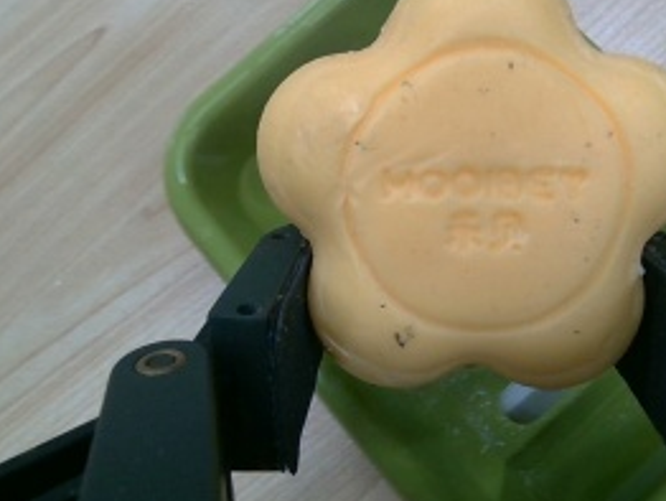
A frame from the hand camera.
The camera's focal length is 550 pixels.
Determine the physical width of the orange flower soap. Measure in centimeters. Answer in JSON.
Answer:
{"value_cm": 5.2}
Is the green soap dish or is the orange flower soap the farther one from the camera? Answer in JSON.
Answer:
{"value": "green soap dish"}
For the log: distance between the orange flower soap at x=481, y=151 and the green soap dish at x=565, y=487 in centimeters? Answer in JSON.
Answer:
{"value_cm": 8.9}
